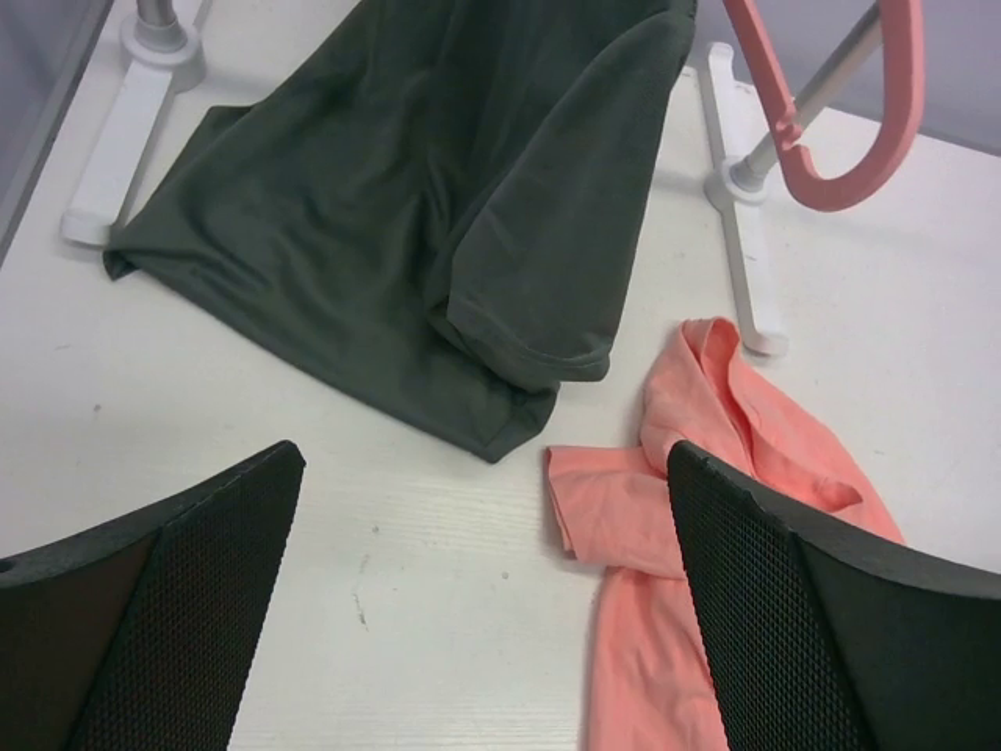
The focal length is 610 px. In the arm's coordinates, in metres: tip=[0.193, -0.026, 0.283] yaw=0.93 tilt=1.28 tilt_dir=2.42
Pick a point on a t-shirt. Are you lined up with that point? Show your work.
T-shirt: pixel (620, 513)
Where the gripper would land, going straight down: (380, 590)
Offset right in the picture ≈ 0.156 m
Offset up in the picture ≈ 0.052 m
Picture right, in the arm's axes = (cos(yaw), sin(yaw)) = (cos(0.93), sin(0.93)) = (0.598, 0.802)
Picture up, in the arm's axes = (-sin(yaw), cos(yaw)) = (-0.802, 0.598)
Move = offset right * picture right + offset up * picture up = 0.156 * (0.598, 0.802) + 0.052 * (-0.802, 0.598) = (0.052, 0.156) m
Goal = tip + move = (0.193, -0.026) + (0.052, 0.156) = (0.245, 0.130) m
Length of the move = sqrt(0.052^2 + 0.156^2) = 0.164 m
Lined up (within 0.02 m)? 0.164 >= 0.02, so no
